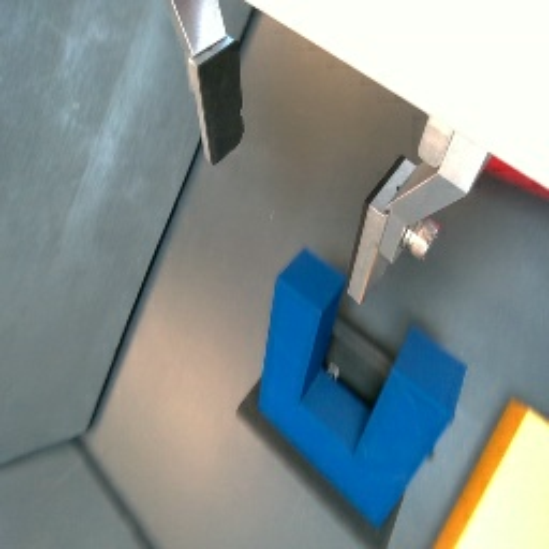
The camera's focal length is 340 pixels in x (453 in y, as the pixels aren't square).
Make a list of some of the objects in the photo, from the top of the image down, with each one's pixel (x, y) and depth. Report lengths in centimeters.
- red object: [494, 166]; 22.5 cm
- blue U-shaped block: [372, 457]; 19.2 cm
- yellow block: [505, 502]; 18.4 cm

